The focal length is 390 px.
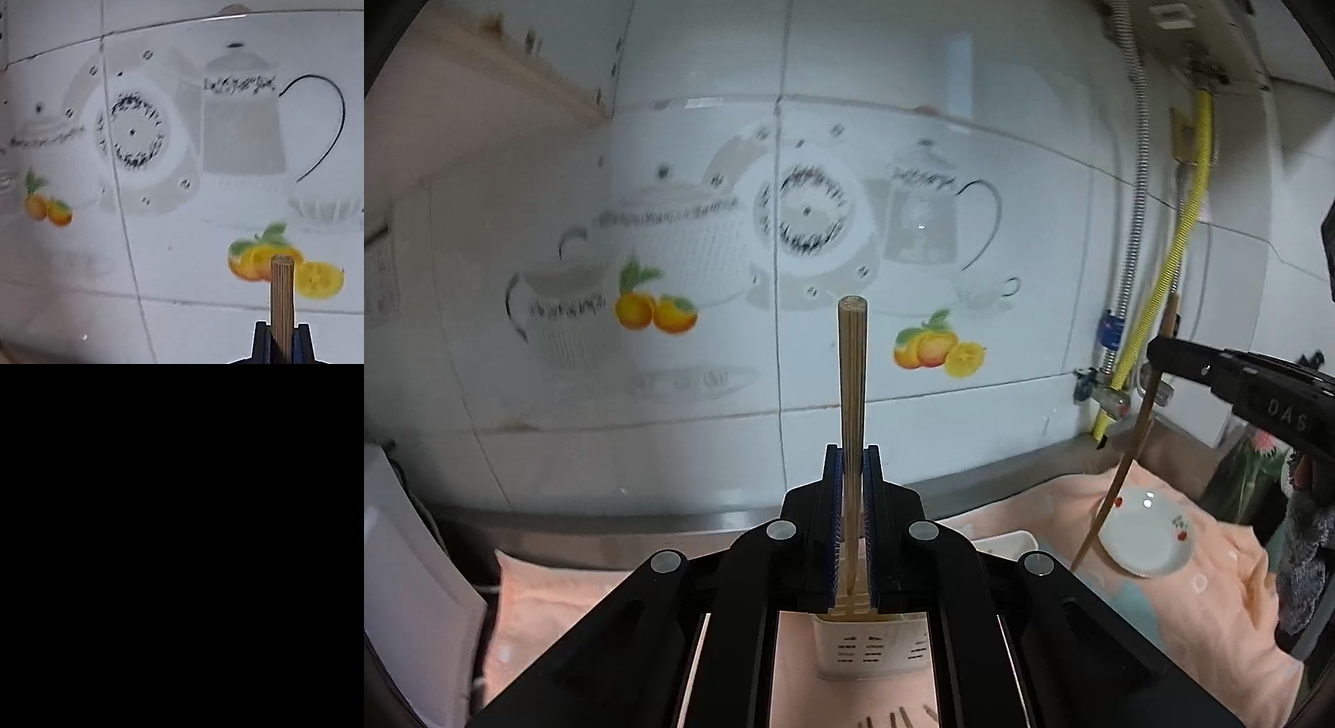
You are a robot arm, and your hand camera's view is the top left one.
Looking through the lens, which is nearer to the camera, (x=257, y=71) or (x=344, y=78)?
(x=344, y=78)

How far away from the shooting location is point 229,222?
31.6cm

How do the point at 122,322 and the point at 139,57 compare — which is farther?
the point at 122,322

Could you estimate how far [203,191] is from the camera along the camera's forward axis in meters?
0.318

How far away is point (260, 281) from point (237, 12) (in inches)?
8.79

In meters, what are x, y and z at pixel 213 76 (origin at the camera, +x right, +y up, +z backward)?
(0.021, 0.081, -0.289)

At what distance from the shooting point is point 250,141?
0.292 m

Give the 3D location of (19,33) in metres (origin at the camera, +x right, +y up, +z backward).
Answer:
(-0.172, 0.152, -0.349)

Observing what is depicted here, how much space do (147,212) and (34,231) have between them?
5.98 inches

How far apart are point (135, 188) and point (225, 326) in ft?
0.506

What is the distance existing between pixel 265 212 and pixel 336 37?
14.7cm

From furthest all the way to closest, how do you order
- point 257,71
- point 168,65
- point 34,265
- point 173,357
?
point 34,265 > point 173,357 > point 168,65 > point 257,71

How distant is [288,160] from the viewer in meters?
0.284

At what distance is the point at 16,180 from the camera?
1.303 feet

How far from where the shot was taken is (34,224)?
1.329 feet

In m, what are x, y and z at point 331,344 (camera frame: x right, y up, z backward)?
(0.134, -0.149, -0.312)

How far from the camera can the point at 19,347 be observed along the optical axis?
1.607ft

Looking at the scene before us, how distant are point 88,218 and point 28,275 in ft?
0.451

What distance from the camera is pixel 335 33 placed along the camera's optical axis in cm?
24.6

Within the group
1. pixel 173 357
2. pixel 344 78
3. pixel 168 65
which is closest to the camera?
pixel 344 78

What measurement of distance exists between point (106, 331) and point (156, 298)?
93 millimetres

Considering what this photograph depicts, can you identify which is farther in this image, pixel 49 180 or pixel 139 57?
pixel 49 180

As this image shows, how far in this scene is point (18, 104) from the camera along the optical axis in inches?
14.56
